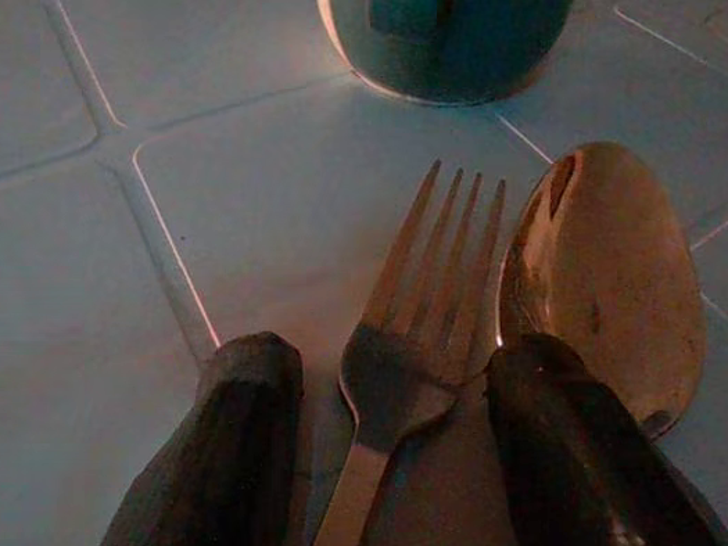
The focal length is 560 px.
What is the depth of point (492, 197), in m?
0.14
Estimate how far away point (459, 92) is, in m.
0.16
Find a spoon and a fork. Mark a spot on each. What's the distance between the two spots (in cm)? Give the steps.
Spoon: pixel (609, 283), depth ~ 11.3 cm
Fork: pixel (386, 381), depth ~ 10.3 cm
Gap across the image ~ 5.0 cm
Depth gap = 11.3 - 10.3 = 1.0 cm
Total distance = sqrt(gap across the image**2 + depth gap**2) = sqrt(5.0**2 + 1.0**2) = 5.1 cm
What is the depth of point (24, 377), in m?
0.10
